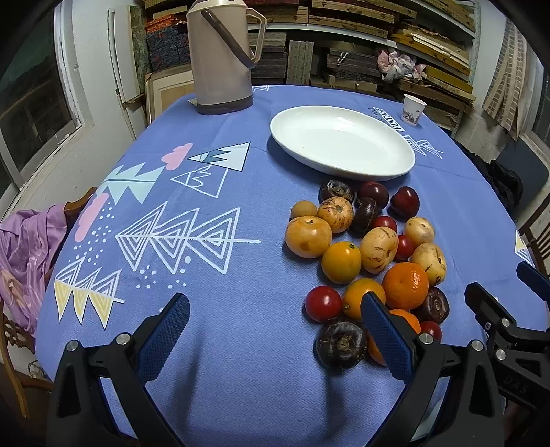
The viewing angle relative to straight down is 40 deg.
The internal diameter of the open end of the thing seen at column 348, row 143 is 248 mm.
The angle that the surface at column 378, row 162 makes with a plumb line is 87 deg.
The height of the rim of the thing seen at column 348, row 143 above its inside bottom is 32 mm.
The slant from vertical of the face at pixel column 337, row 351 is 81 deg.
